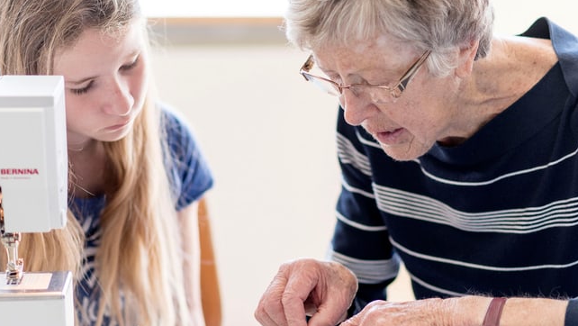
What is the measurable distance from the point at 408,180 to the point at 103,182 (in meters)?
0.60

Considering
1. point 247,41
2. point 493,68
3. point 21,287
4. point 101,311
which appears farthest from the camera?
point 247,41

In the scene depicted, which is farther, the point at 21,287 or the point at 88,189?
the point at 88,189

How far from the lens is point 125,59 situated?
1679 millimetres

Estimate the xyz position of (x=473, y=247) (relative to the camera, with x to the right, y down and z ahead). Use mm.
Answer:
(317, 145, 1694)

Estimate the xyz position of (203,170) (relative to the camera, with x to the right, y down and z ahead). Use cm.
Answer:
(-18, 2, 211)

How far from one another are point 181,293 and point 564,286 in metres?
0.76

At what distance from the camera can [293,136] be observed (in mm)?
3147

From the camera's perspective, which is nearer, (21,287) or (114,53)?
(21,287)

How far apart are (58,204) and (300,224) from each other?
76.3 inches

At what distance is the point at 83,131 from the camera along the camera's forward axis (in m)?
1.71

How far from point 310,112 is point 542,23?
60.1 inches

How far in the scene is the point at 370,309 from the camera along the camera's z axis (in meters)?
1.36

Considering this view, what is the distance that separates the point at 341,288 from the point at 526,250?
333 mm

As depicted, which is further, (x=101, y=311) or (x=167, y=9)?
(x=167, y=9)

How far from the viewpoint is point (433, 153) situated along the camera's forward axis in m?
1.66

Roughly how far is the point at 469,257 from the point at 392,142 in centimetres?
29

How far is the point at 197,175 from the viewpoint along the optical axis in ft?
6.87

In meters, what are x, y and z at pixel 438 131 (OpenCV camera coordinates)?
(0.23, -0.05, 1.55)

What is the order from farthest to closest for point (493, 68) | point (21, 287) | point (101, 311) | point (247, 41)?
point (247, 41)
point (101, 311)
point (493, 68)
point (21, 287)

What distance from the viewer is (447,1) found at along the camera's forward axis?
136 centimetres

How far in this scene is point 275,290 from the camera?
1.50m

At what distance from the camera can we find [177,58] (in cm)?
316
